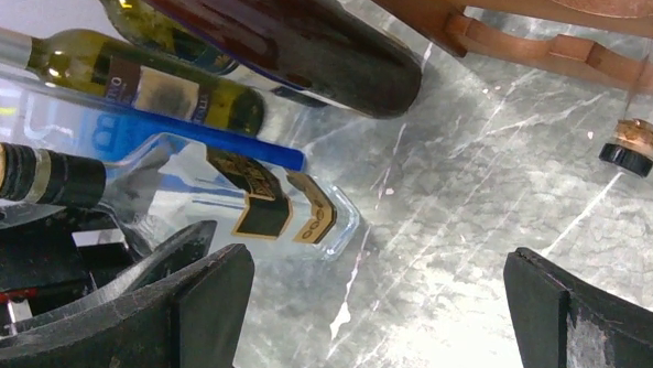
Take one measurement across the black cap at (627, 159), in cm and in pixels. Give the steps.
Real size ≈ 2.7 cm
Endpoints: (603, 149), (650, 169)
Size in the image = √((650 - 603)² + (169 - 149)²) = 51 px
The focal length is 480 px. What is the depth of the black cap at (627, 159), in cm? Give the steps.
Distance from the camera = focal length × real size / size in the image = 480 × 2.7 / 51 = 25.4 cm
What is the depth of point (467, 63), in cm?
40.0
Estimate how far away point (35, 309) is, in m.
0.294
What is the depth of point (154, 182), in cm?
28.3
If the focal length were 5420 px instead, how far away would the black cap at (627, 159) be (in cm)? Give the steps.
Distance from the camera = focal length × real size / size in the image = 5420 × 2.7 / 51 = 286.9 cm
